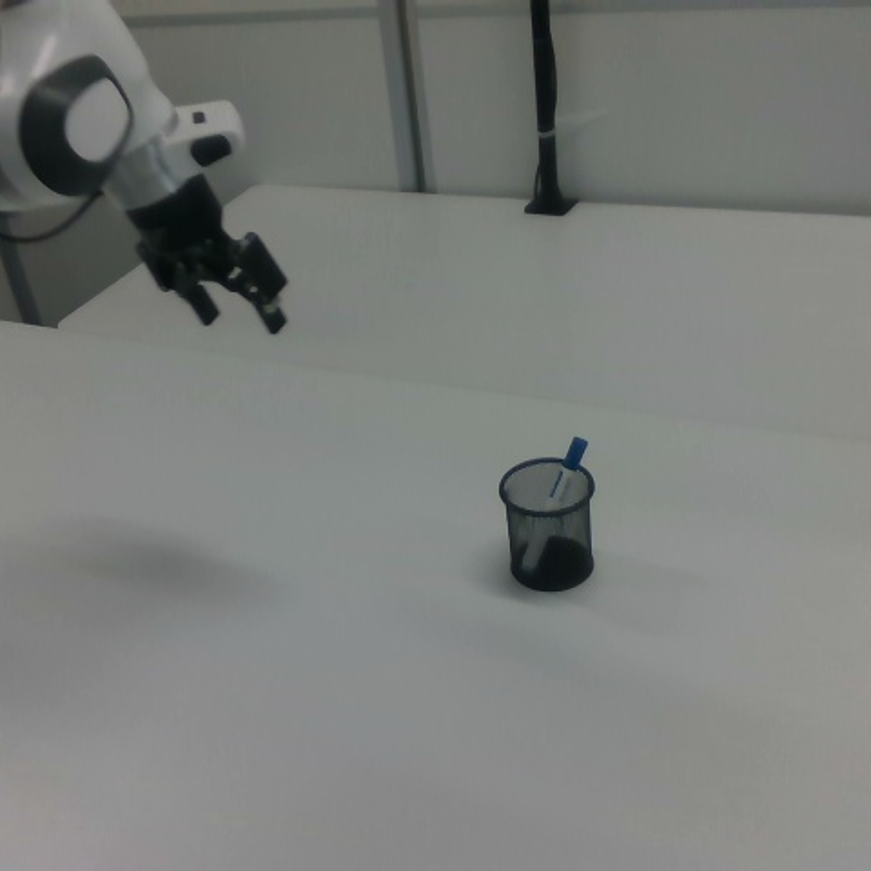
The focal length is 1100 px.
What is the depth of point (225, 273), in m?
0.988
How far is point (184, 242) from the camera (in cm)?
94.8
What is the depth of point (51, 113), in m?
0.780
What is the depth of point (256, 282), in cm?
96.5
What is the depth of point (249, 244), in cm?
95.3
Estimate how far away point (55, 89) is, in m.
0.785
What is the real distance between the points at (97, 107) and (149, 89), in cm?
8.7
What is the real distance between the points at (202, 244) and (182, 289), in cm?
8.9
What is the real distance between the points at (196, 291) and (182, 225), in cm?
12.8
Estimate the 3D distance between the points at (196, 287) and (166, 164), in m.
0.180
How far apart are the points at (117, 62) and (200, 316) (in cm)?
28.1
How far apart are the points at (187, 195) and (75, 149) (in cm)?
14.9
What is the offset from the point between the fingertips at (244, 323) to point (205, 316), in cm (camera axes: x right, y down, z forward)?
-4.0, -0.9, 1.8
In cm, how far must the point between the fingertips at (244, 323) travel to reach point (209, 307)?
4.5
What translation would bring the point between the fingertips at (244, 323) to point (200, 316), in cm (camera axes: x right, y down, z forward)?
-4.4, -0.8, 1.3
